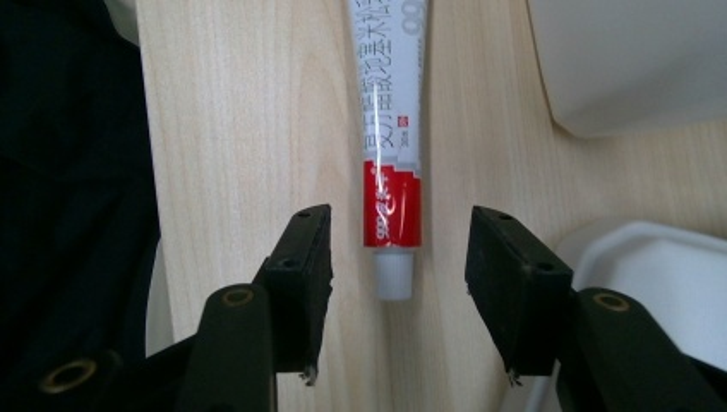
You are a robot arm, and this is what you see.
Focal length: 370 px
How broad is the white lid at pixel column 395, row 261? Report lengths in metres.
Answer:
~0.012 m.
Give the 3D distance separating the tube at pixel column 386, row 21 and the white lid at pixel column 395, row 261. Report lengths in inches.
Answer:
~3.4 in.
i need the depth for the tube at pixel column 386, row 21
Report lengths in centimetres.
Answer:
~13.3 cm.
